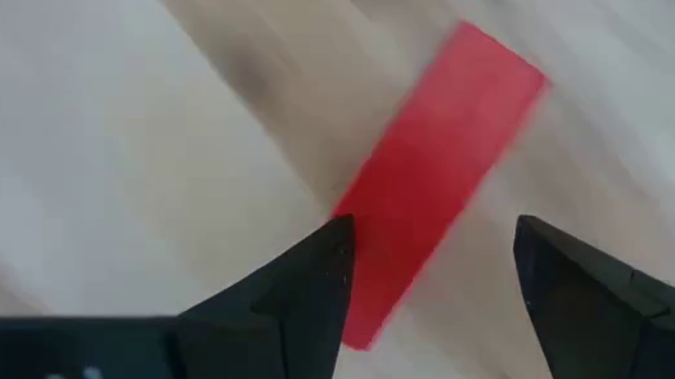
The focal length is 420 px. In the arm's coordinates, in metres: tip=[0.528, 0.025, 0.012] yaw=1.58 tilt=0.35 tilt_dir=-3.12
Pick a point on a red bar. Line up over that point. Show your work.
Red bar: pixel (439, 175)
Where the gripper would land: (438, 233)
Gap right in the image ~ 0.000 m
Gap up in the image ~ 0.015 m
Image right, in the arm's axes = (cos(yaw), sin(yaw)) = (cos(1.58), sin(1.58)) = (-0.009, 1.000)
Image up, in the arm's axes = (-sin(yaw), cos(yaw)) = (-1.000, -0.009)
Move = gap right * image right + gap up * image up = 0.000 * (-0.009, 1.000) + 0.015 * (-1.000, -0.009) = (-0.015, 0.000) m
New position = tip + move = (0.528, 0.025) + (-0.015, 0.000) = (0.513, 0.025) m
Distance to move = sqrt((-0.015)**2 + 0.000**2) = 0.015 m
Lined up already (within 0.02 m)? 0.015 < 0.02, so yes
